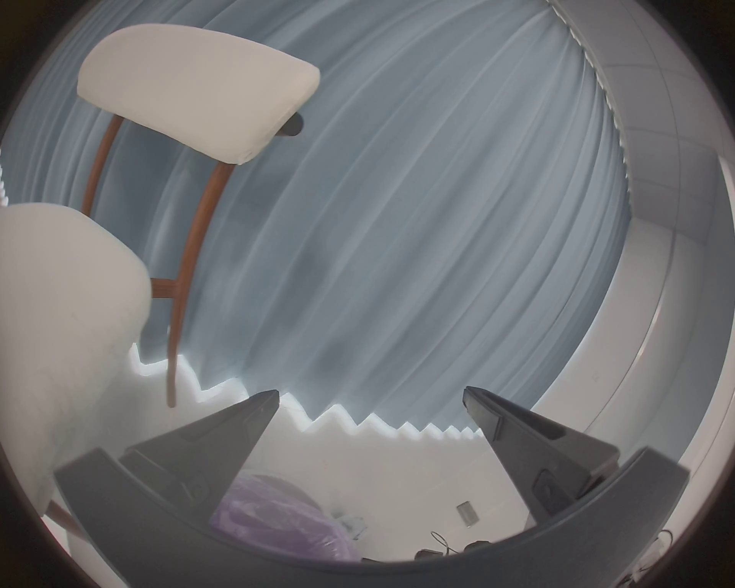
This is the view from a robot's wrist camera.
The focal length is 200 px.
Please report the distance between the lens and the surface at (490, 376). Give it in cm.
It's about 90.7 centimeters away.
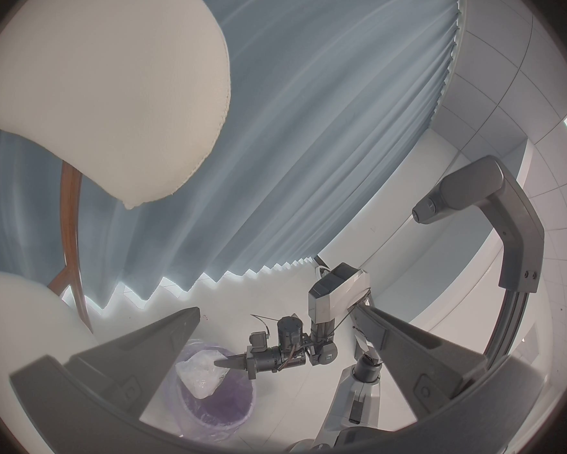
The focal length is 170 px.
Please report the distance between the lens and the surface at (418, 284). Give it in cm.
It's about 177.3 centimeters away.
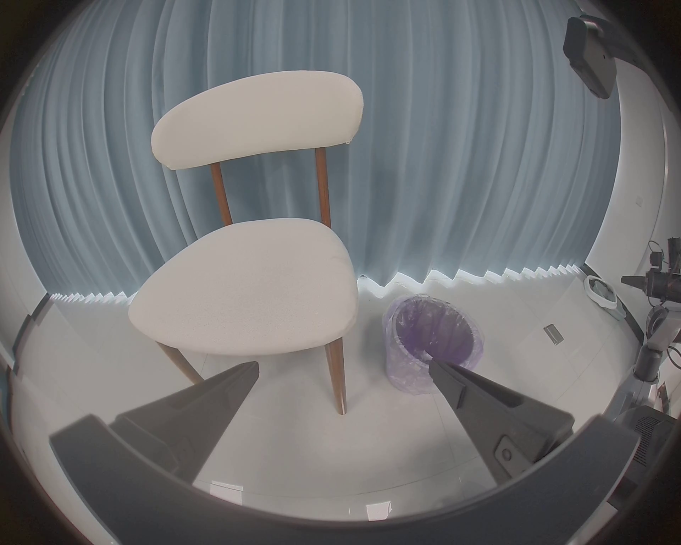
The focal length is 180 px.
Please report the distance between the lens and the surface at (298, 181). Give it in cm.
It's about 59.9 centimeters away.
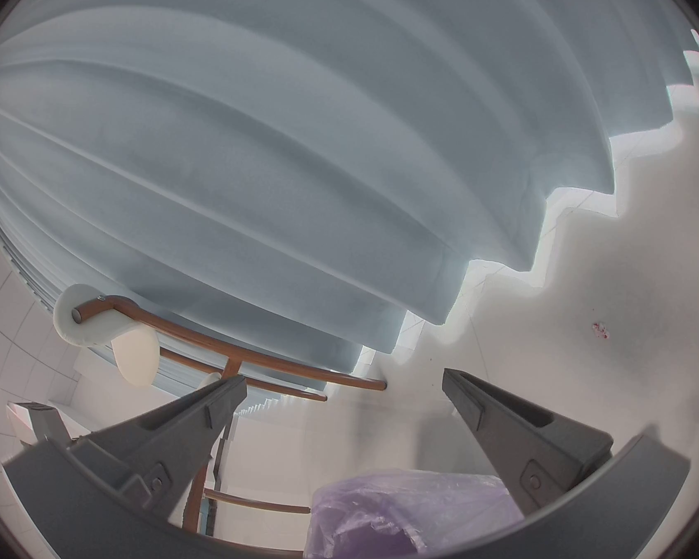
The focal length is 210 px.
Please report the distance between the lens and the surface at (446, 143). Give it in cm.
It's about 19.0 centimeters away.
